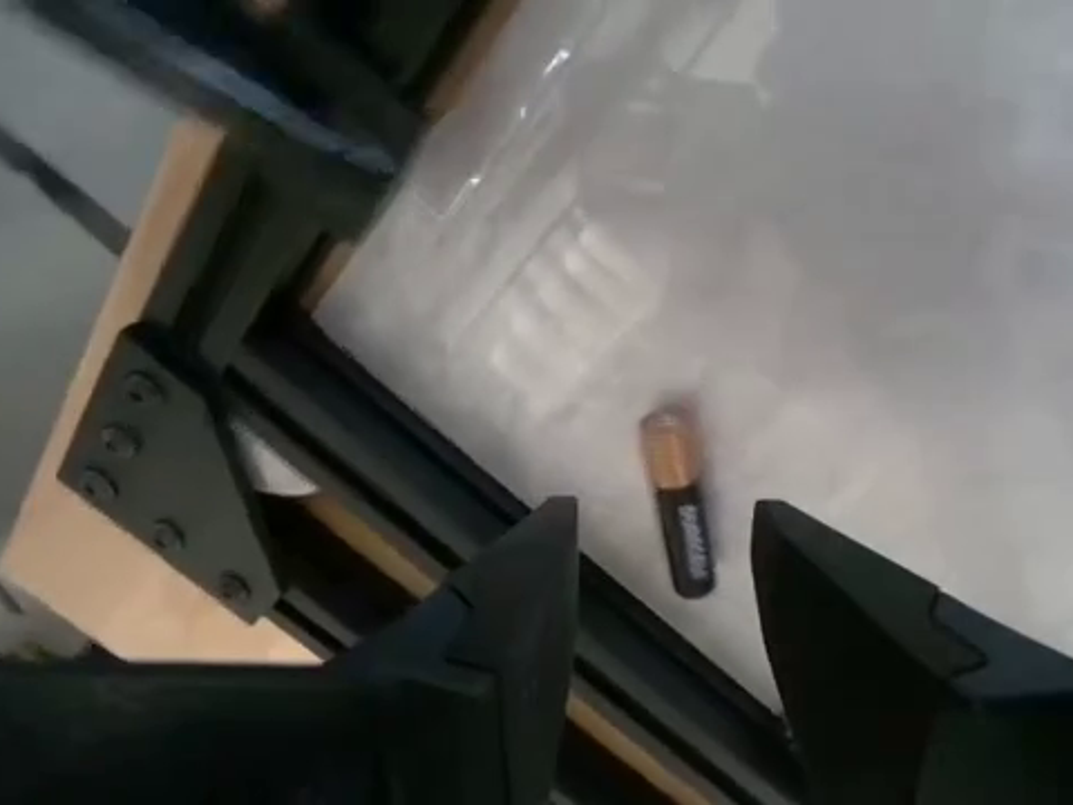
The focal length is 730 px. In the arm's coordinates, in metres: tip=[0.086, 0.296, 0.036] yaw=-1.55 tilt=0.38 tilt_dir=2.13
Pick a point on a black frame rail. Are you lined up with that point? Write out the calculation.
Black frame rail: at (437, 484)
Going straight down, the gripper lands at: (715, 412)
Gap right in the picture ~ -0.055 m
Gap up in the picture ~ -0.020 m
Picture right, in the arm's axes = (cos(yaw), sin(yaw)) = (cos(-1.55), sin(-1.55)) = (0.021, -1.000)
Picture up, in the arm's axes = (-sin(yaw), cos(yaw)) = (1.000, 0.021)
Move = gap right * picture right + gap up * picture up = -0.055 * (0.021, -1.000) + (-0.020) * (1.000, 0.021) = (-0.021, 0.055) m
Target = tip + move = (0.086, 0.296) + (-0.021, 0.055) = (0.065, 0.351) m
Distance to move = sqrt((-0.021)**2 + 0.055**2) = 0.059 m
Lined up (within 0.02 m)? 0.059 >= 0.02, so no
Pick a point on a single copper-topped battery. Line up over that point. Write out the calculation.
Single copper-topped battery: at (676, 504)
Going straight down, the gripper lands at: (715, 412)
Gap right in the picture ~ -0.005 m
Gap up in the picture ~ -0.020 m
Picture right, in the arm's axes = (cos(yaw), sin(yaw)) = (cos(-1.55), sin(-1.55)) = (0.021, -1.000)
Picture up, in the arm's axes = (-sin(yaw), cos(yaw)) = (1.000, 0.021)
Move = gap right * picture right + gap up * picture up = -0.005 * (0.021, -1.000) + (-0.020) * (1.000, 0.021) = (-0.020, 0.005) m
Target = tip + move = (0.086, 0.296) + (-0.020, 0.005) = (0.066, 0.301) m
Distance to move = sqrt((-0.020)**2 + 0.005**2) = 0.021 m
Lined up before moving (within 0.02 m)? 0.021 >= 0.02, so no
